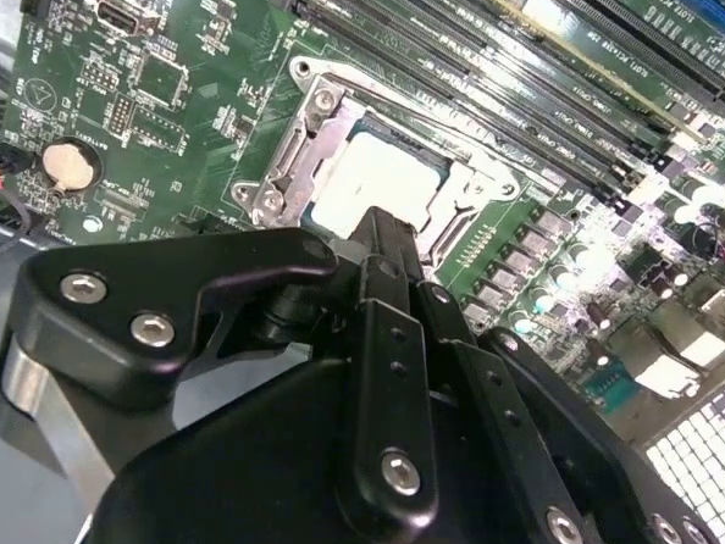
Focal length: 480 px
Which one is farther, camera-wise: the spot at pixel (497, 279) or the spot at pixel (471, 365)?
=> the spot at pixel (497, 279)
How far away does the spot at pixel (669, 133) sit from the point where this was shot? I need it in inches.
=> around 7.0 in
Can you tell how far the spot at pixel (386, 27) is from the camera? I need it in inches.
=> around 6.7 in
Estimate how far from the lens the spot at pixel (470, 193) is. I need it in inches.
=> around 7.8 in
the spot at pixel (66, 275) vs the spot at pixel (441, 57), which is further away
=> the spot at pixel (441, 57)
